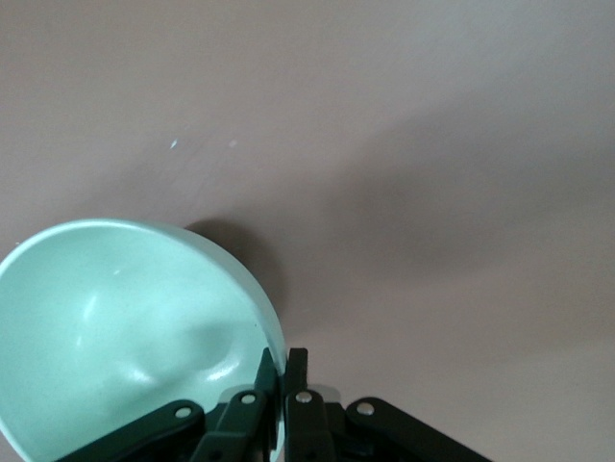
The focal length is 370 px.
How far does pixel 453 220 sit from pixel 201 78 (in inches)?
9.06

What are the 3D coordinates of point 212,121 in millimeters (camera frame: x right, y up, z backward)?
(-79, 90, -303)

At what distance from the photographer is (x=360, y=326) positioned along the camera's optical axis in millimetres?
334

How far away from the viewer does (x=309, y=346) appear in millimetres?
347

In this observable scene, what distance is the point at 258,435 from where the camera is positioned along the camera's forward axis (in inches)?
4.10

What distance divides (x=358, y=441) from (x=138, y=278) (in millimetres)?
141

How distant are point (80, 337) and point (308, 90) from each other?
0.717 ft

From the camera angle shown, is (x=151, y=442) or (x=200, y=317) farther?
(x=200, y=317)

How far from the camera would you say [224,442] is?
0.293 ft

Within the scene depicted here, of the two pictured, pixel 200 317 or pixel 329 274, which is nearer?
pixel 200 317

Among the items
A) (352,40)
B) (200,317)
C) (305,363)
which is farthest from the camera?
(352,40)

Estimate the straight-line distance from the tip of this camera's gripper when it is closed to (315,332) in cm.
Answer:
18.3

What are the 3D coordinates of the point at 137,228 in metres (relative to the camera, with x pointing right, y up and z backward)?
(-0.066, 0.001, -0.142)

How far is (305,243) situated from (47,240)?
0.201 m

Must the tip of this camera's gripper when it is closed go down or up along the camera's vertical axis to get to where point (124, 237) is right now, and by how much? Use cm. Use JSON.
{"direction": "up", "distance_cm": 5.8}

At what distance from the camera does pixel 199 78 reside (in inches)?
11.61

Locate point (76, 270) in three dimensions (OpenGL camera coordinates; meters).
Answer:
(-0.111, -0.018, -0.175)

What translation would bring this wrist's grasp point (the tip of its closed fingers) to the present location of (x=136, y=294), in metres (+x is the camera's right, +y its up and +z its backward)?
(-0.081, 0.027, -0.034)

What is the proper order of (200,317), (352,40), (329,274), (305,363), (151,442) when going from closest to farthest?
(151,442) < (305,363) < (200,317) < (352,40) < (329,274)

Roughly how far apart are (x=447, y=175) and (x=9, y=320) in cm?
28.0

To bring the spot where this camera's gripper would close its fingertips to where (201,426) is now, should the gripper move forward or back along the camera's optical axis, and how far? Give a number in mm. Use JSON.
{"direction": "back", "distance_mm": 55}

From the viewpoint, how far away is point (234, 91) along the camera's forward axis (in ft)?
0.959

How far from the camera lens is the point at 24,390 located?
6.50 inches

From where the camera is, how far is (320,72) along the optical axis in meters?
0.275

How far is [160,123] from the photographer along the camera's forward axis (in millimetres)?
310

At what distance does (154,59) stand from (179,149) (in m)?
0.073

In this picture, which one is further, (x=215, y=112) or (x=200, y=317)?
(x=215, y=112)
